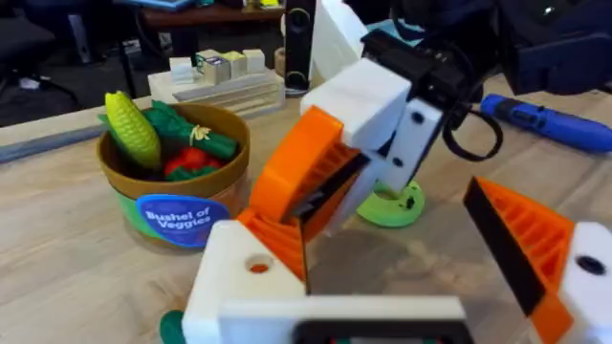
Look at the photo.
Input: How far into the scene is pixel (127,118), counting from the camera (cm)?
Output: 31.9 cm.
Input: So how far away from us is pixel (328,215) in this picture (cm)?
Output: 21.8 cm.
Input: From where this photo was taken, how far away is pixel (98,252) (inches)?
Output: 13.3 in.
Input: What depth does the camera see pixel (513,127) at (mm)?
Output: 604 mm.
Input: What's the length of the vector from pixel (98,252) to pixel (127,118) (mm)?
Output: 134 mm.
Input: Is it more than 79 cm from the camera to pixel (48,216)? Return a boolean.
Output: False
